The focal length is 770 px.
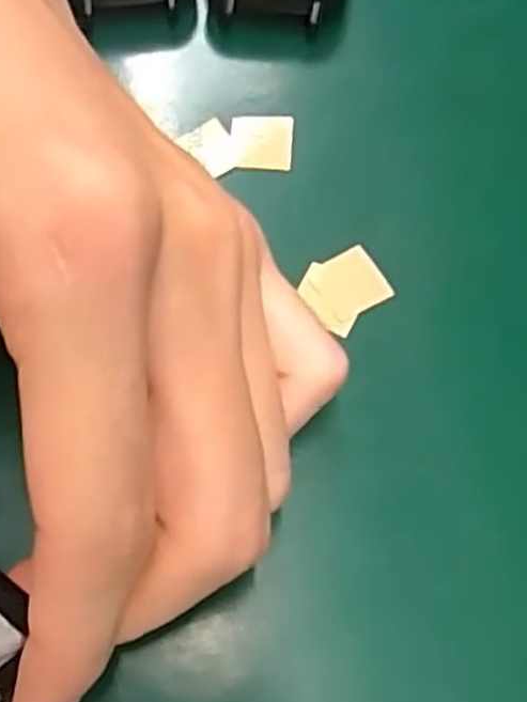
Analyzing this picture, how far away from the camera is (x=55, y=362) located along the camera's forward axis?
11.1 centimetres

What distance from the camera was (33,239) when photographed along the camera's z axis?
0.360 feet

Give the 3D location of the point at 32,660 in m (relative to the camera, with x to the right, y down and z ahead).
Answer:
(-0.040, 0.054, 0.122)

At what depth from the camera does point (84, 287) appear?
11.1 cm

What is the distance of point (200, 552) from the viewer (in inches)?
5.01

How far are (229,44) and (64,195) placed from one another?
0.13 meters

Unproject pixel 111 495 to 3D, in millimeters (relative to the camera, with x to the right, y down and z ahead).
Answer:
(-24, 22, 113)

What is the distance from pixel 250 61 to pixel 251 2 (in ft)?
0.04

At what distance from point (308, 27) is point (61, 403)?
147mm

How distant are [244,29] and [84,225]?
0.431 ft

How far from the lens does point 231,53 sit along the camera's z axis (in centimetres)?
22.5

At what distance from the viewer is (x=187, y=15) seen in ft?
0.73

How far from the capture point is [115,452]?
0.374ft

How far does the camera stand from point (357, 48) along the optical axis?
22.8 centimetres

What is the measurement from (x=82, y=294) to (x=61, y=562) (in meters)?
0.04

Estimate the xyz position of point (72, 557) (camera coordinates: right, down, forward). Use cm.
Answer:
(-3.0, 3.2, 11.3)

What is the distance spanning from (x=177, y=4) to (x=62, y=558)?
0.526ft

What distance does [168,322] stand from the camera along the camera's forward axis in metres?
0.12
